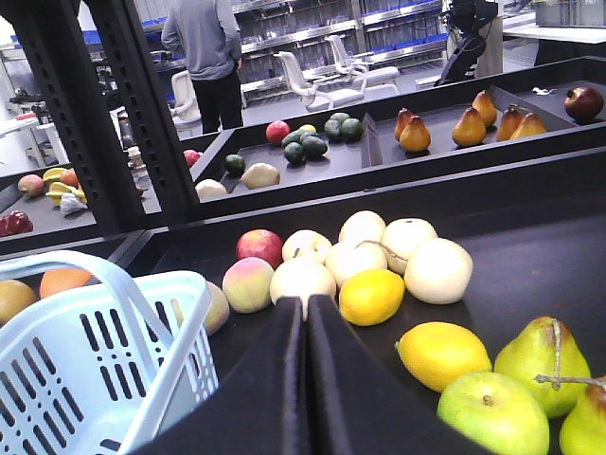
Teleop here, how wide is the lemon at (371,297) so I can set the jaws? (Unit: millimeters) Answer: Around 77 mm.
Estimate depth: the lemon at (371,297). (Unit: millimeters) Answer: Around 554 mm.
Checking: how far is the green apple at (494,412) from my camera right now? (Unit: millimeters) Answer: Around 342 mm.
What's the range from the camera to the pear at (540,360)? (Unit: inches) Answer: Around 15.1 in.
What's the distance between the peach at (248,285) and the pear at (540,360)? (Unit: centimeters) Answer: Around 36.9 cm.
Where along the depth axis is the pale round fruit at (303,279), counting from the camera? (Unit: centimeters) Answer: Around 58.7 cm.
